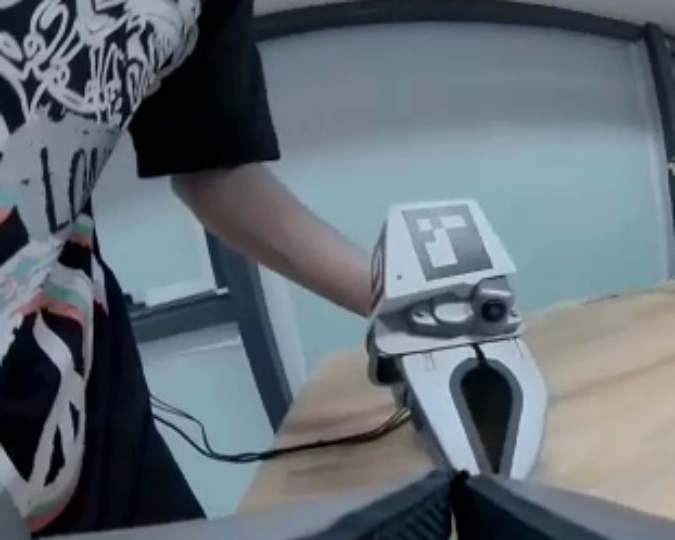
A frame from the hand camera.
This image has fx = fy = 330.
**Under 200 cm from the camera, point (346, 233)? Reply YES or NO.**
YES

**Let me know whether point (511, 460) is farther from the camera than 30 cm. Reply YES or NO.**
NO

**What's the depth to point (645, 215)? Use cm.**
approximately 95.0 cm

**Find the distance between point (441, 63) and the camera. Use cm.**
approximately 103.4 cm

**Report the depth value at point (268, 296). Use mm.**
approximately 1127 mm

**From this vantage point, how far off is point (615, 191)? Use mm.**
approximately 966 mm

